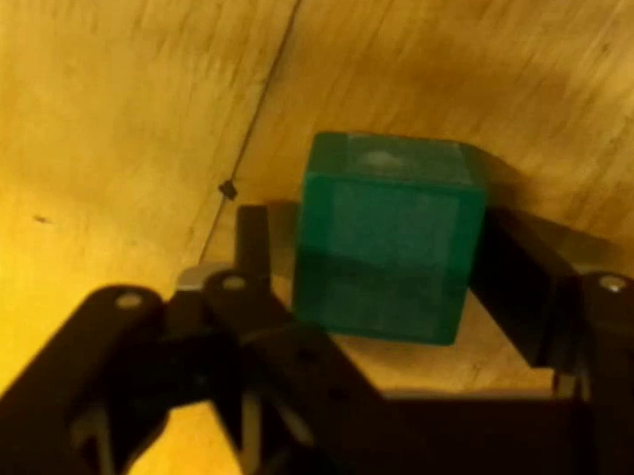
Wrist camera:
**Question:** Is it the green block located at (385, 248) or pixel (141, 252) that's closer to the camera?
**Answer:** It's the green block located at (385, 248).

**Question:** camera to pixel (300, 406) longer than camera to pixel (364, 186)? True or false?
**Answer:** False

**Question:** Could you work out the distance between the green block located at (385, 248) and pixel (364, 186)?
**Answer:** Approximately 0.015 meters.

